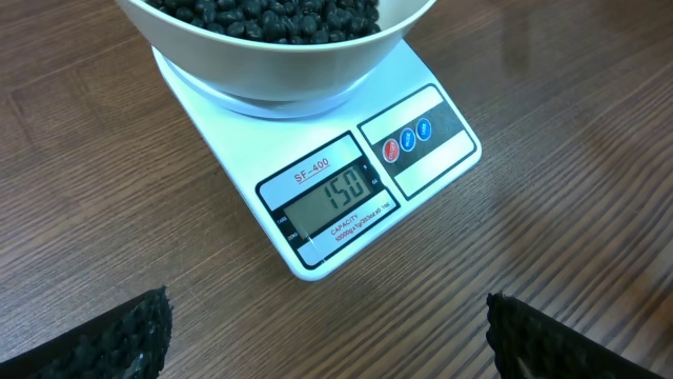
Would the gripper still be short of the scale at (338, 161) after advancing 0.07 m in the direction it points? yes
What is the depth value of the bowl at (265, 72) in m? About 0.137 m.
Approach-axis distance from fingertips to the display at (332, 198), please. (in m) Roughly 0.104 m ahead of the tips.
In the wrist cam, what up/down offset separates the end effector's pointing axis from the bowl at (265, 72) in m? Offset is 0.055 m up.
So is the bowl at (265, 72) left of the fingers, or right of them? It's left for the bowl at (265, 72).
